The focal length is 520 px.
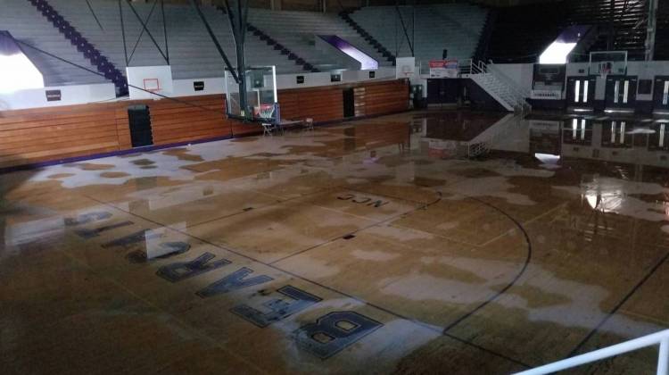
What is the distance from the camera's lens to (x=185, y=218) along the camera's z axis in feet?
27.6

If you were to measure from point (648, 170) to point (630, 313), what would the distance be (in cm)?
707

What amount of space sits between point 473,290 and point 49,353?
13.4ft

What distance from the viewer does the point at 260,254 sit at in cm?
679

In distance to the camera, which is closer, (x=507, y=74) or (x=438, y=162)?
(x=438, y=162)

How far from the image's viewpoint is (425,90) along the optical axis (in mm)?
24266

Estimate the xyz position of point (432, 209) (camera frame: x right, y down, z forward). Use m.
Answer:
(1.58, 0.35, 8.48)

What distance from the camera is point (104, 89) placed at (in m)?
14.7

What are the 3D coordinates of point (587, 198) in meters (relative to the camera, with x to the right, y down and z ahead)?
(4.24, 0.19, 8.78)

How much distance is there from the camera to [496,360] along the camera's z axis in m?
4.25

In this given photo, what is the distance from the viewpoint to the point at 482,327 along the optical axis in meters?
4.79

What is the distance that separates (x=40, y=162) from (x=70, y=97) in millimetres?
1883

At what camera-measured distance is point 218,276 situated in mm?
6109

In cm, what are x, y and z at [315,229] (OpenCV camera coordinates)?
(-28, 62, 766)

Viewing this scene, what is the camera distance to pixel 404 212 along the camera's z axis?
8367 millimetres

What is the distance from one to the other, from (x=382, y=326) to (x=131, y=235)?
444cm

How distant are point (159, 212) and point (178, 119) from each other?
7.55 meters

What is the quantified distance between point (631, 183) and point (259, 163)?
7.91 meters

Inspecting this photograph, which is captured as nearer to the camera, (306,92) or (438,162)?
(438,162)

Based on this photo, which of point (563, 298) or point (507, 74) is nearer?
point (563, 298)

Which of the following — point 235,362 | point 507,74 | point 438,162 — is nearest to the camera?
point 235,362

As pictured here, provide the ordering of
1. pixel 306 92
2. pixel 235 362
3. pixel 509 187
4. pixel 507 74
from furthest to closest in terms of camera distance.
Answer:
pixel 507 74 → pixel 306 92 → pixel 509 187 → pixel 235 362

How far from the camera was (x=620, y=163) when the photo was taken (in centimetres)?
1138
